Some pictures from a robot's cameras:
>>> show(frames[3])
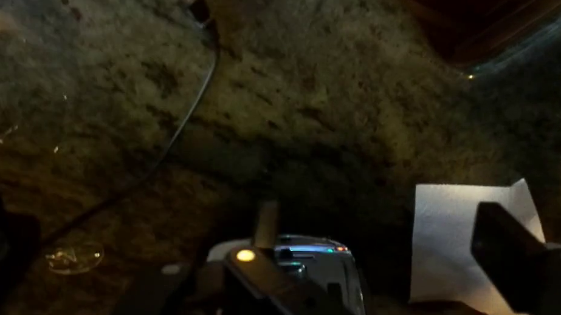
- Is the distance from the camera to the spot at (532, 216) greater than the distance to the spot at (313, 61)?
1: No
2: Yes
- 2
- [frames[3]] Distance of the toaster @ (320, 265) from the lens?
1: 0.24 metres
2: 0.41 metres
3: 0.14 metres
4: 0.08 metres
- 2
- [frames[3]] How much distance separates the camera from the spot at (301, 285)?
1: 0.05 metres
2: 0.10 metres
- 2
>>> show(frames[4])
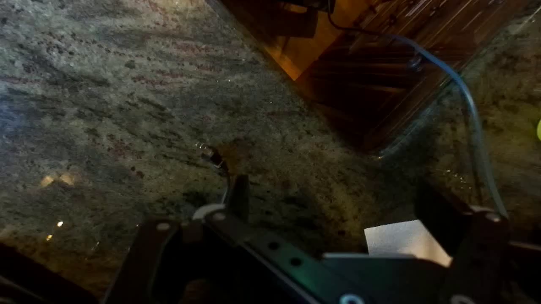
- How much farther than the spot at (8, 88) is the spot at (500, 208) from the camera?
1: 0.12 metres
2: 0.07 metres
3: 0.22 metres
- 3
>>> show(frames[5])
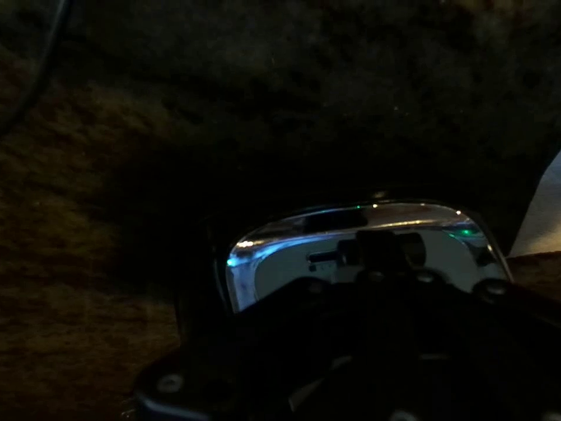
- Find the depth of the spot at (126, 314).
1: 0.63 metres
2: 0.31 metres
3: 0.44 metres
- 2
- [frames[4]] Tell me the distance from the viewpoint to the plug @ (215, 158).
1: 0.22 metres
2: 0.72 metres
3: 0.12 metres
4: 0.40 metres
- 4
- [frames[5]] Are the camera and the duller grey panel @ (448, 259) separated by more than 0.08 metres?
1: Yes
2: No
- 1
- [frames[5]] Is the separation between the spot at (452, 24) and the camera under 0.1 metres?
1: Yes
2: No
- 2
